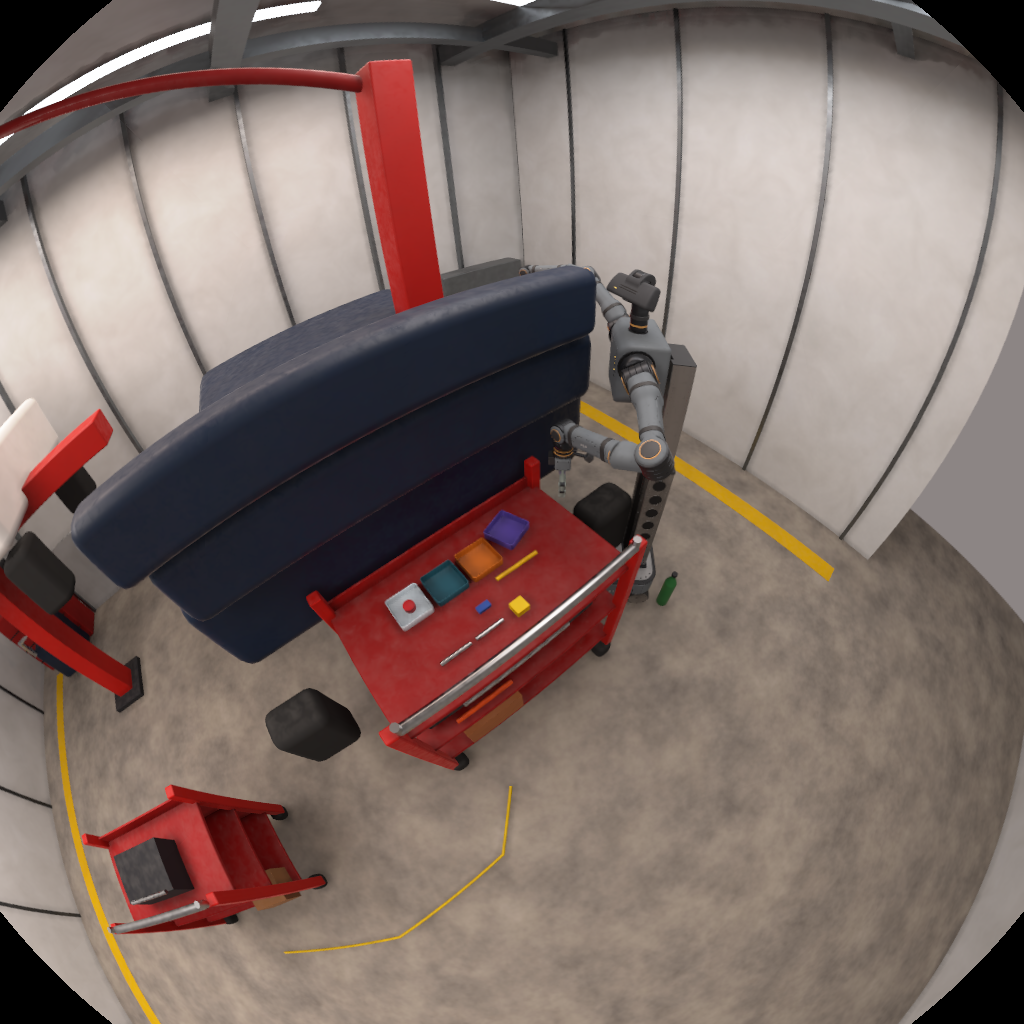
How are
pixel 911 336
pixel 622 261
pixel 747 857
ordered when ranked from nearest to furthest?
1. pixel 747 857
2. pixel 911 336
3. pixel 622 261

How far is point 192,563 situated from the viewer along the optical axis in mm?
773

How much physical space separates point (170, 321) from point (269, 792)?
10.214 ft

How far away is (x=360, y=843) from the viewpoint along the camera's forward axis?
1318 mm

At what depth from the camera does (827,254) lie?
1.396 m

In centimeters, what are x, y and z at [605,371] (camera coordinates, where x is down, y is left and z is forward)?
(-135.1, -89.9, 352.7)

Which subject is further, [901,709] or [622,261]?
[622,261]

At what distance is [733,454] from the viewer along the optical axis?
111.69 inches

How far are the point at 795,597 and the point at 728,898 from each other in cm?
183.2

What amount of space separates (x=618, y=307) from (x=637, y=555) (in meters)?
0.939

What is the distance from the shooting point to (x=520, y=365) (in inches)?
46.38

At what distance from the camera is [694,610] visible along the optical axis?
2.071 m

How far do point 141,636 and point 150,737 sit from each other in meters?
0.914

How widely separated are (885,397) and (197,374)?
15.561 ft

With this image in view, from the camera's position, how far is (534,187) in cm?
273.7

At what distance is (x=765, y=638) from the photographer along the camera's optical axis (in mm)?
1886

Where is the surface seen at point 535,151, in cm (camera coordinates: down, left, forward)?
(-321.2, -20.9, 243.7)

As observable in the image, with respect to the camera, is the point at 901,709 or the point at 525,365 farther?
the point at 901,709

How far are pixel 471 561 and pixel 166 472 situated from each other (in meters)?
1.037

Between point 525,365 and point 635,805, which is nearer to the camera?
point 525,365

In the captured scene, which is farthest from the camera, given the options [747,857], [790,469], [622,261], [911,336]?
[622,261]

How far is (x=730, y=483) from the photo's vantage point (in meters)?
2.717

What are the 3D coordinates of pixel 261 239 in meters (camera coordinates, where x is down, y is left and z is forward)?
(-1.962, 1.803, 1.923)
